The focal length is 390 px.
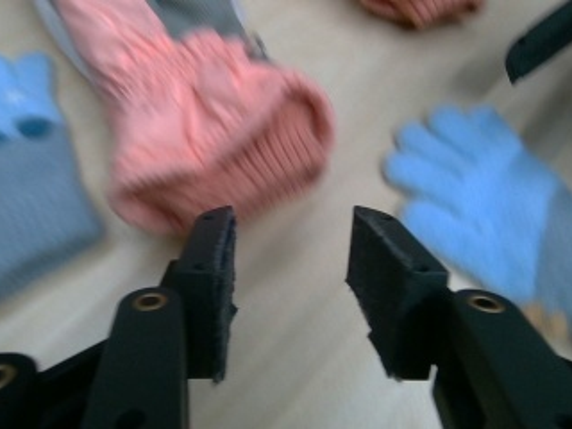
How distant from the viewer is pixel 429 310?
7.6 centimetres

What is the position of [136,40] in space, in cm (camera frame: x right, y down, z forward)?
(-6.3, -7.3, 15.8)

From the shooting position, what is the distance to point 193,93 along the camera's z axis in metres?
0.147

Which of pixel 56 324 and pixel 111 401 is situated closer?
pixel 111 401

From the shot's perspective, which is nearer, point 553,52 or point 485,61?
point 553,52

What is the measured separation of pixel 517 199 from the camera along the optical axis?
183 millimetres

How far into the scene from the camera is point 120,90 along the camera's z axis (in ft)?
0.487

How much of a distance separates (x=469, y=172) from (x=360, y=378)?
4.30 inches

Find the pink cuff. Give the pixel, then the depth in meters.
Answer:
(229, 134), 0.136 meters

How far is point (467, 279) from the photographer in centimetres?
17.3

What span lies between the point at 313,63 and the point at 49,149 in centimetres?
14.8

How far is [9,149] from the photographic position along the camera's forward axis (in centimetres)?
15.7

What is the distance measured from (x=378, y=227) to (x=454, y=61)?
19.9 centimetres

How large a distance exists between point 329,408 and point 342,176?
0.338ft

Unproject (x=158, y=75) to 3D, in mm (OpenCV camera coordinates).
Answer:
(-51, -55, 150)

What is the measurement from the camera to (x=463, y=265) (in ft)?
0.565

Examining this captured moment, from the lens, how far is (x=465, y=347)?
2.51 inches

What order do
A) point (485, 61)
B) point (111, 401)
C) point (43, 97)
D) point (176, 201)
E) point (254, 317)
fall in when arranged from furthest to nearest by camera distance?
point (485, 61), point (43, 97), point (254, 317), point (176, 201), point (111, 401)
